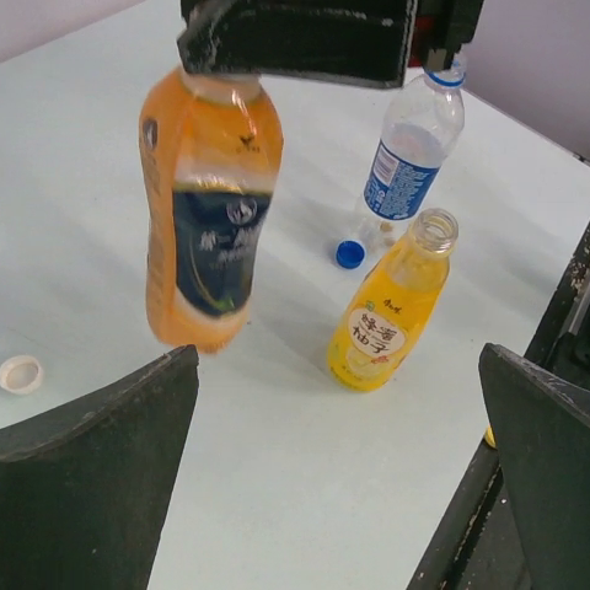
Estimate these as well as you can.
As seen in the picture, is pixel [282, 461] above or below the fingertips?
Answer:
Below.
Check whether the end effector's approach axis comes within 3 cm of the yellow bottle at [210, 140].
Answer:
No.
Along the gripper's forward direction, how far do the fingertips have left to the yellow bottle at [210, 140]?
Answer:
10.6 cm.
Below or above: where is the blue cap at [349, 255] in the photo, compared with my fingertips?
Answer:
Above.
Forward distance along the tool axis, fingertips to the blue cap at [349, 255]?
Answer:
29.4 cm.
